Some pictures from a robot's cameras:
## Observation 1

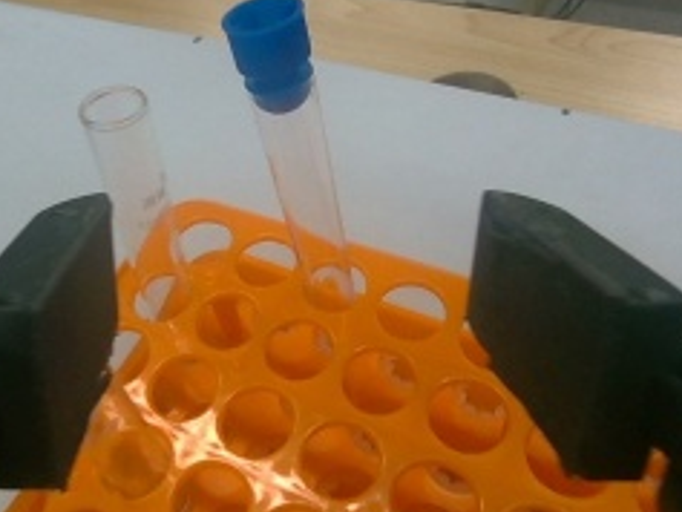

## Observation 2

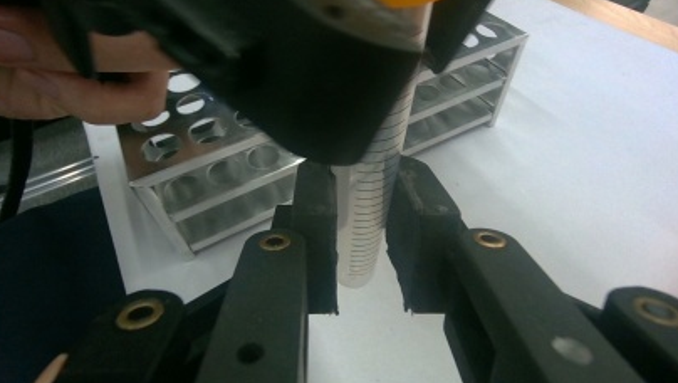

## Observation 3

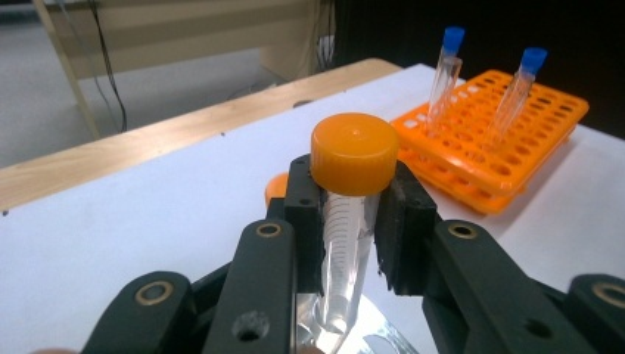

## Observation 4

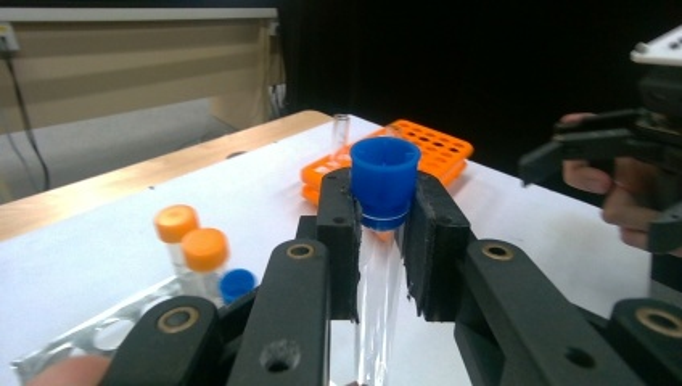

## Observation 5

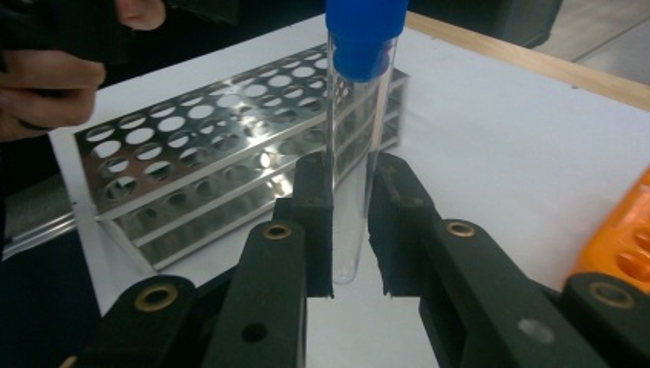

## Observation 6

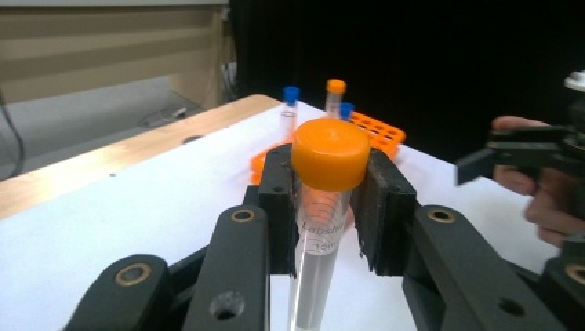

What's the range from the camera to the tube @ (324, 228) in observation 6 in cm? Approximately 9.8 cm.
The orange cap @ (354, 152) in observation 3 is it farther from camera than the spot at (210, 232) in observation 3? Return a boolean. False
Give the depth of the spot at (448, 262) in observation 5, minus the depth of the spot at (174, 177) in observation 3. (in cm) -24.0 cm.
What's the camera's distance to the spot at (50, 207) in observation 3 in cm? Approximately 26.7 cm.
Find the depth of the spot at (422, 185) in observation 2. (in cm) Approximately 8.7 cm.
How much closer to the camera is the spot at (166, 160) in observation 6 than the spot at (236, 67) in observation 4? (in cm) 130.2 cm.
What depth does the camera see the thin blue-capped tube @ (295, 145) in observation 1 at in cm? Approximately 13.8 cm.
